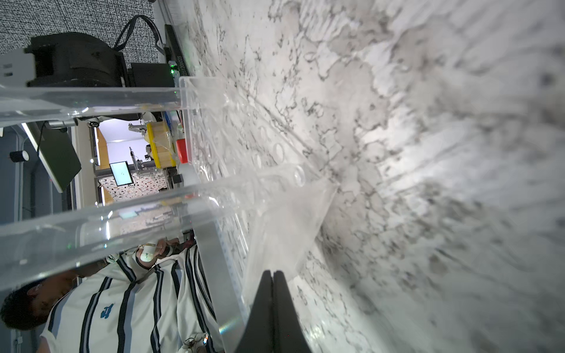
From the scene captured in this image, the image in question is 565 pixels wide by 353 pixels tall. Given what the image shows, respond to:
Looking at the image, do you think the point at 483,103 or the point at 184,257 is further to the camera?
the point at 184,257

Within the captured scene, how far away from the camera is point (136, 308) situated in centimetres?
70.4

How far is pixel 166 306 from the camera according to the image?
2.339 ft

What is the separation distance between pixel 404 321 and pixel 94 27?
0.708 metres

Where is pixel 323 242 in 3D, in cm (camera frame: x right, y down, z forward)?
(2.5, 3.4, 9.9)

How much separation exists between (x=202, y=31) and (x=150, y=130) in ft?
1.883

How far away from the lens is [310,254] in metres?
0.110

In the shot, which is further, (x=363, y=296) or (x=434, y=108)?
(x=363, y=296)

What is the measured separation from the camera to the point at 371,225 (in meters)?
0.073

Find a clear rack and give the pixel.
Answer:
[189, 91]

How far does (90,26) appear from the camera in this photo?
1.501ft

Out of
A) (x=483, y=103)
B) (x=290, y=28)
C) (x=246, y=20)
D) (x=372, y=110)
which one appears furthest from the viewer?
(x=246, y=20)

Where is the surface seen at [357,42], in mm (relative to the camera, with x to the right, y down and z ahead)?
(27, -39, 65)

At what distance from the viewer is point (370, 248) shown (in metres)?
0.075

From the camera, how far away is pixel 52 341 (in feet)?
2.051

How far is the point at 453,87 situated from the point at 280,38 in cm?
7.6

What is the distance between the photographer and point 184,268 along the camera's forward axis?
0.803m

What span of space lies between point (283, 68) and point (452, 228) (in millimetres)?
88
